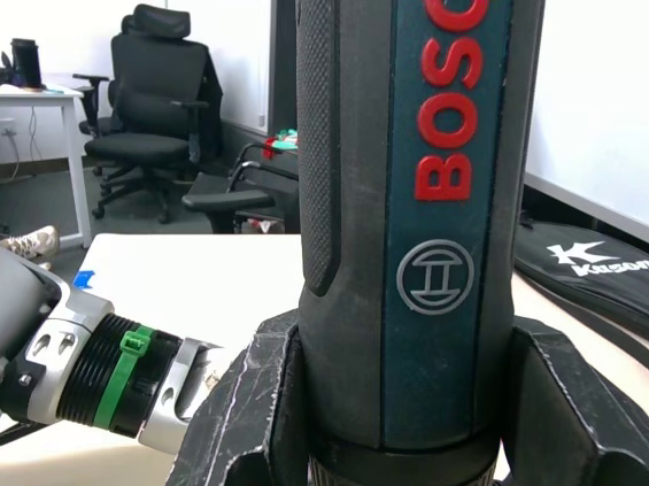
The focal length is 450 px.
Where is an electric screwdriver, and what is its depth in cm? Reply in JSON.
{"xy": [417, 89], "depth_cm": 5.9}
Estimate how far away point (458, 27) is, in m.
0.06
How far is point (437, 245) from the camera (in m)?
0.06
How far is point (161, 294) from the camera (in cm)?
47.2
